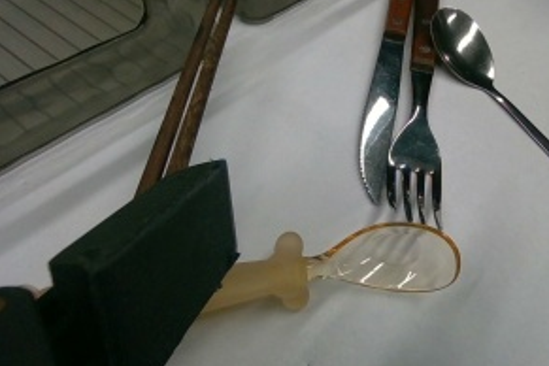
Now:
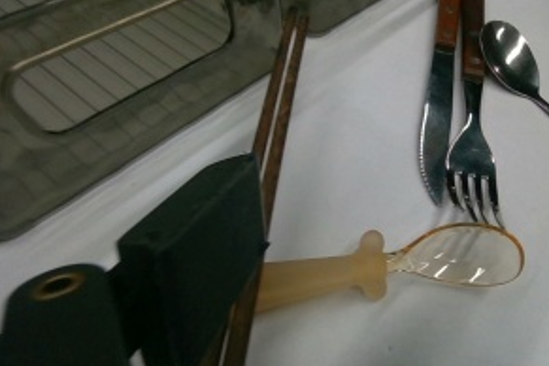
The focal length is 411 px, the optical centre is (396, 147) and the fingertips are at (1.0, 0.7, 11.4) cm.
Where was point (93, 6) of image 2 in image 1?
out of view
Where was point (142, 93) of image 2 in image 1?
[39, 75]
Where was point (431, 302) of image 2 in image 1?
[359, 311]
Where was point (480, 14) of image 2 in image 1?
[434, 2]
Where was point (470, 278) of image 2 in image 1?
[399, 283]
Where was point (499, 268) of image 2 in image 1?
[435, 272]
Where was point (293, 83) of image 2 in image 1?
[212, 69]
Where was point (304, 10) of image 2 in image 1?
out of view
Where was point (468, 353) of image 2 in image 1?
out of view
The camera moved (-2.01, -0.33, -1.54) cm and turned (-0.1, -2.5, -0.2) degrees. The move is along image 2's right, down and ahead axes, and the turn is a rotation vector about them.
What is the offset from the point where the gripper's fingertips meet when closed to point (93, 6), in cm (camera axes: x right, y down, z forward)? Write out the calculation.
Match in image 1: out of view, so can't triangulate
Estimated depth ≈ 13.3 cm
Right of the camera = (x − centre x) × depth ÷ focal length = (93 − 396) × 13.3 ÷ 411 = -9.8 cm
Down from the camera = (y − centre y) × depth ÷ focal length = (6 − 147) × 13.3 ÷ 411 = -4.6 cm
From the fingertips = (right, down, depth) − fingertips = (-9.8, -4.6, 13.3) − (1.0, 0.7, 11.4) = (-10.8, -5.3, 1.9) cm
Would closing now pinch that exact spot? no
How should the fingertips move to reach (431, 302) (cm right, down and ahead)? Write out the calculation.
Match in image 1: (359, 311)
Lens distortion: small
Corrected for the turn = (359, 311) rotated by (0.1, 2.5, 0.2) degrees = (376, 310)
Shift in x = 376 − 431 = -55 px
Pixels from centre = 376 − 396 = -20 px
Depth = (focal length × move right − pixels from centre × move ahead) ÷ shift = (411 × (-2.01) − (-20) × (-1.54)) ÷ (-55) = (-826.11 − 30.8) ÷ (-55) = -856.91 ÷ (-55) = 15.6 cm
Right of the camera = (x − centre x) × depth ÷ focal length = (431 − 396) × 15.6 ÷ 411 = 1.3 cm
Down from the camera = (y − centre y) × depth ÷ focal length = (302 − 147) × 15.6 ÷ 411 = 5.9 cm
From the fingertips = (right, down, depth) − fingertips = (1.3, 5.9, 15.6) − (1.0, 0.7, 11.4) = (0.3, 5.2, 4.2) cm
Would closing now pinch that exact spot? no
